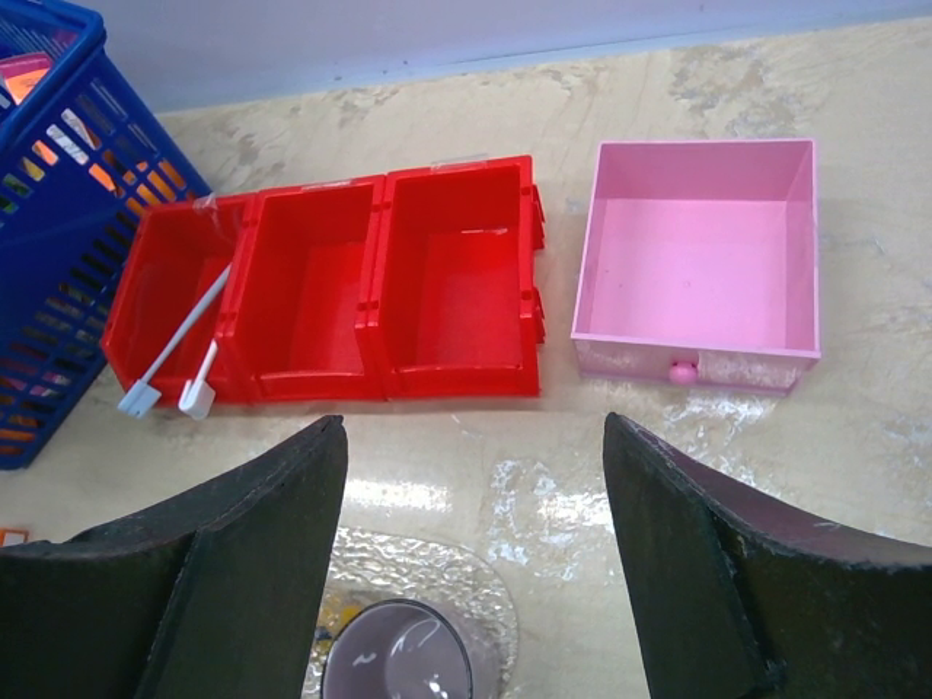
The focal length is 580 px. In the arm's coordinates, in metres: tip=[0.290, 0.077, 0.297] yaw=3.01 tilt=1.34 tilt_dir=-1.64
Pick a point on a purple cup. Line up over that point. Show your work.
Purple cup: pixel (405, 648)
Spot straight below the gripper: (578, 557)
Gap right in the image ≈ -0.112 m
Gap up in the image ≈ -0.057 m
Image right, in the arm's axes = (cos(yaw), sin(yaw)) = (cos(3.01), sin(3.01)) = (-0.991, 0.131)
Image up, in the arm's axes = (-sin(yaw), cos(yaw)) = (-0.131, -0.991)
Move = gap right × image right + gap up × image up = -0.112 × (-0.991, 0.131) + (-0.057) × (-0.131, -0.991) = (0.118, 0.042) m
Target = tip + move = (0.290, 0.077) + (0.118, 0.042) = (0.408, 0.119) m
Length of the move = √(0.118² + 0.042²) = 0.125 m
Lined up before moving (within 0.02 m)? 0.125 ≥ 0.02, so no
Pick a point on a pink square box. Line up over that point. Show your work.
Pink square box: pixel (696, 294)
Spot straight below the gripper: (578, 557)
Gap right in the image ≈ 0.107 m
Gap up in the image ≈ 0.190 m
Image right, in the arm's axes = (cos(yaw), sin(yaw)) = (cos(3.01), sin(3.01)) = (-0.991, 0.131)
Image up, in the arm's axes = (-sin(yaw), cos(yaw)) = (-0.131, -0.991)
Move = gap right × image right + gap up × image up = 0.107 × (-0.991, 0.131) + 0.190 × (-0.131, -0.991) = (-0.131, -0.174) m
Target = tip + move = (0.290, 0.077) + (-0.131, -0.174) = (0.159, -0.097) m
Length of the move = √((-0.131)² + (-0.174)²) = 0.218 m
Lined up before moving (within 0.02 m)? 0.218 ≥ 0.02, so no
